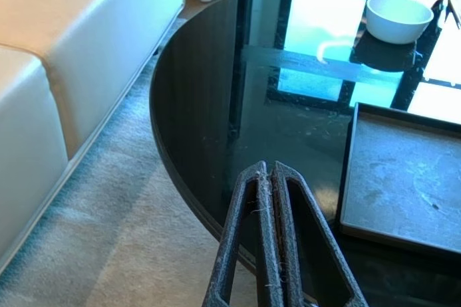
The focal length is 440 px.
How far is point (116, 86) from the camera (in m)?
1.093
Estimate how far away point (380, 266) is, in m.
0.459
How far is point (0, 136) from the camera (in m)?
0.687
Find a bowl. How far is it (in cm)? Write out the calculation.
Position in the image: (398, 16)
Edge pixels: (366, 14), (428, 25)
Apparent span = sqrt((428 - 366)^2 + (25 - 14)^2) = 63 px
Physical span: about 11.1 cm
Distance = focal length * physical span / apparent span = 440 * 11.1 / 63 = 77.5 cm
